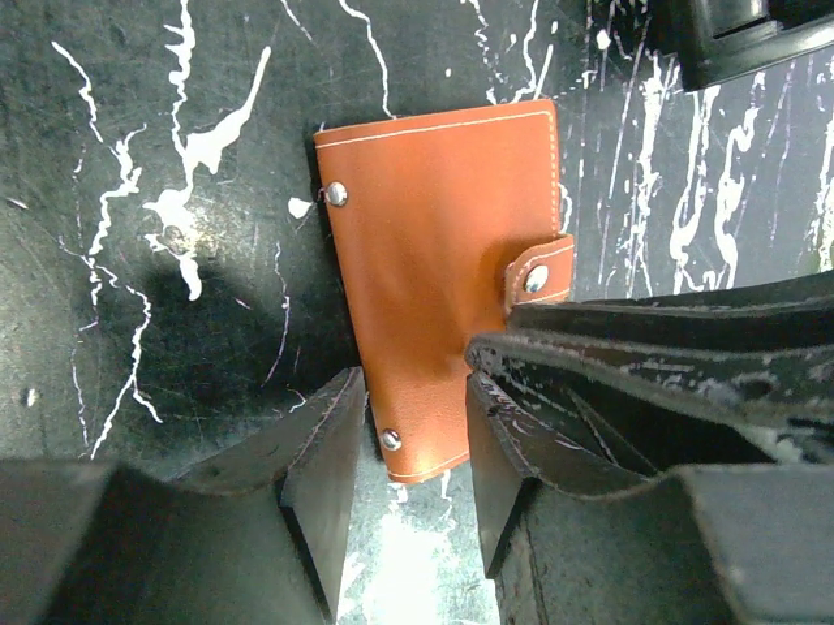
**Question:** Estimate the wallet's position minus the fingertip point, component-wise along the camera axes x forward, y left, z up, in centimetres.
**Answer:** (-0.7, -0.9, 5.2)

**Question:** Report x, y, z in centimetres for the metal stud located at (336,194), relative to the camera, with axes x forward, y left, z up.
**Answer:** (13.2, 2.1, 3.2)

